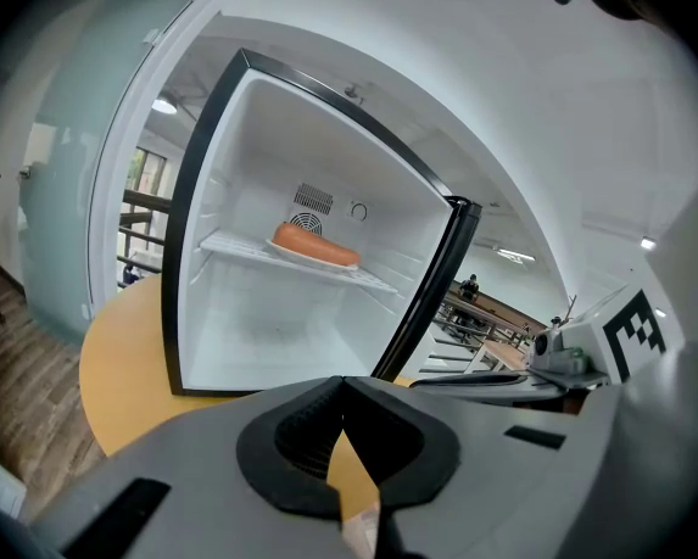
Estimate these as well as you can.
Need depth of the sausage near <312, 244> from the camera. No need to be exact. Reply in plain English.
From where the picture was taken, the sausage near <312, 244> is about 275 millimetres away.
